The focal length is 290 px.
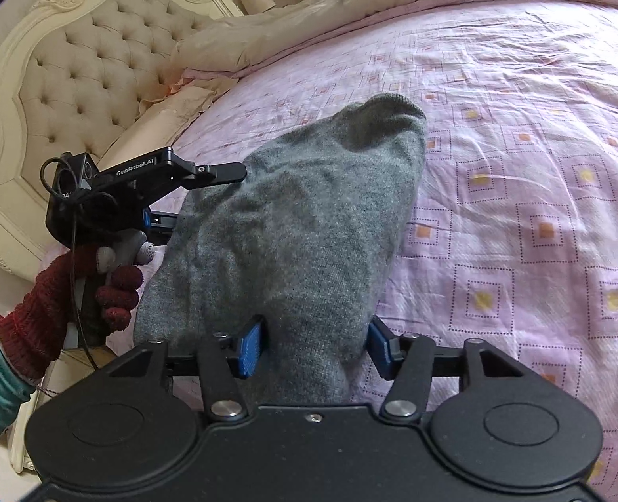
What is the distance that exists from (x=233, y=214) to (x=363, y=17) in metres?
0.763

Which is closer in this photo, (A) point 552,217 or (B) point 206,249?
(A) point 552,217

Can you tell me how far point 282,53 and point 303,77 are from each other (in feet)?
1.286

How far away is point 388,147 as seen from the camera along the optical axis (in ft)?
0.650

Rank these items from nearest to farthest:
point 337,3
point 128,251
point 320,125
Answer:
point 128,251, point 320,125, point 337,3

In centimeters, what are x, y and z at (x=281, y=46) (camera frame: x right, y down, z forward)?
(-8.8, -62.9, 75.0)

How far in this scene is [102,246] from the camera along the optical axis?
0.668ft

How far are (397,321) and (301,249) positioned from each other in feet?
0.219

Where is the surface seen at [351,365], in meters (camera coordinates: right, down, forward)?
(0.018, 0.050, 0.121)

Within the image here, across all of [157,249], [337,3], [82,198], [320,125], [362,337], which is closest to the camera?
[362,337]

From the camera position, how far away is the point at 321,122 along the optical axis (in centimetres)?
25.8

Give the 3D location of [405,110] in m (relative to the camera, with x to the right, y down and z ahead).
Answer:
(0.076, -0.112, 0.208)

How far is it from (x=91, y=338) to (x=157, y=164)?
0.166m

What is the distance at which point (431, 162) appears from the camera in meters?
0.202

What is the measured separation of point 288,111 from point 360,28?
19.39 inches

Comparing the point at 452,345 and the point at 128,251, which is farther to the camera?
the point at 128,251

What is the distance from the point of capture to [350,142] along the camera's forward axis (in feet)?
0.738

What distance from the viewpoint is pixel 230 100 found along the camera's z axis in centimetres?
69.5

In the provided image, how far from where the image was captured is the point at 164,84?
1.081 metres

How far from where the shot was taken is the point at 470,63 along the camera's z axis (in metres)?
0.267

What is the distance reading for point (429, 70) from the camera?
0.977ft

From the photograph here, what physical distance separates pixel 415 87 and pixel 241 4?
6.575 feet
